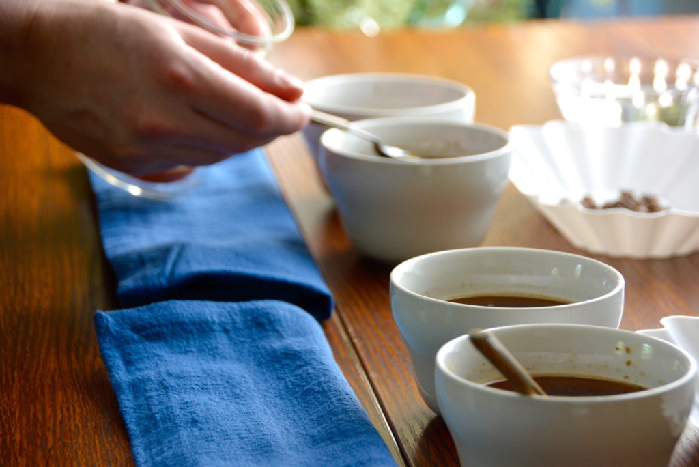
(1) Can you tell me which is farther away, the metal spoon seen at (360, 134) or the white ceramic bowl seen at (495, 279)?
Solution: metal spoon
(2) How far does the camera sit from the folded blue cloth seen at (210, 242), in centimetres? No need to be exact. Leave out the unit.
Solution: 73
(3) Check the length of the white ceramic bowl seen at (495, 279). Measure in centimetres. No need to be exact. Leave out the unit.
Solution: 10
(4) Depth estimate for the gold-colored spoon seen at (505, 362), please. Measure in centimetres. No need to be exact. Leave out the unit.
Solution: 47
